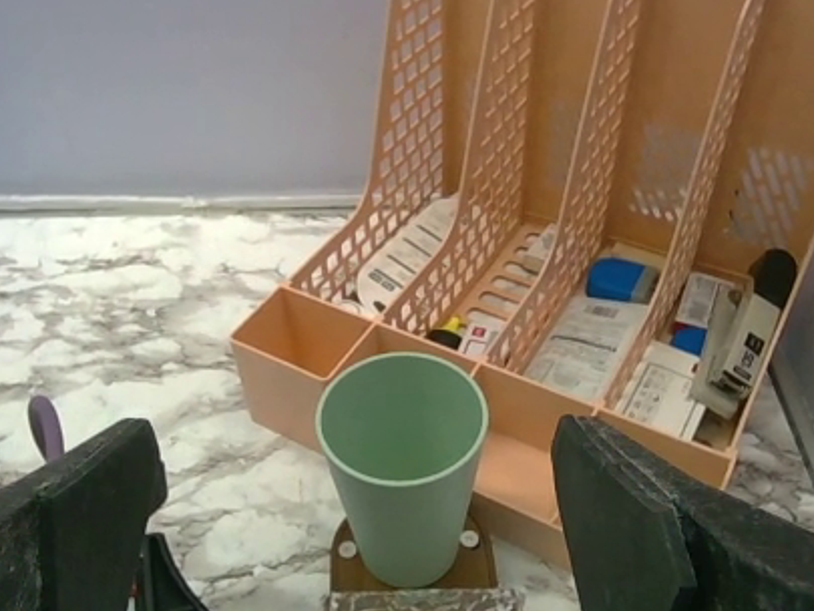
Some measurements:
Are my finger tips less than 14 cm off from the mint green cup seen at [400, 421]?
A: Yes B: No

B

